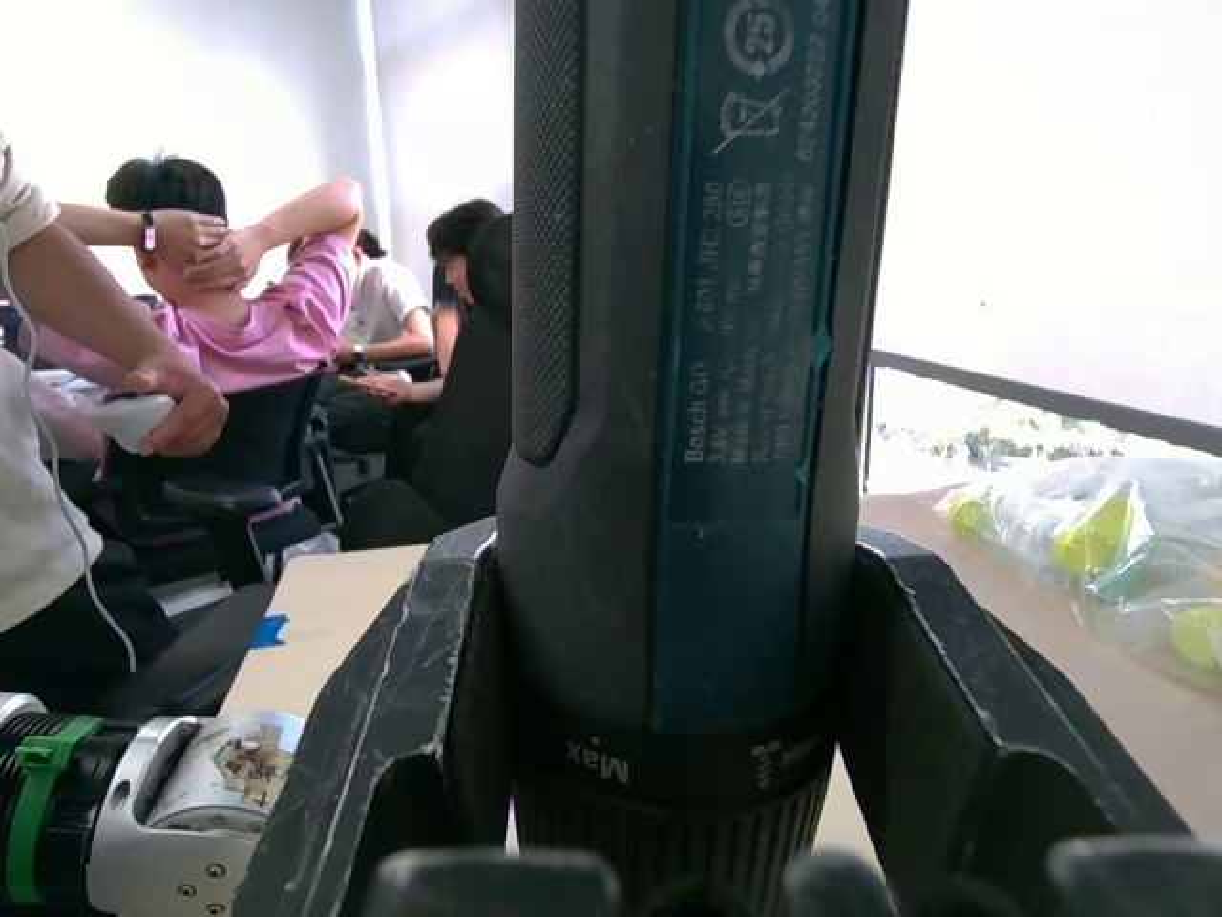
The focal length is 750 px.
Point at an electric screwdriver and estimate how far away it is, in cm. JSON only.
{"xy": [701, 142], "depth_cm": 5.7}
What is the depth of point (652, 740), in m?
0.070
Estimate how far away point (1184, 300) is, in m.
0.752
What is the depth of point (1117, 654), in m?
0.398
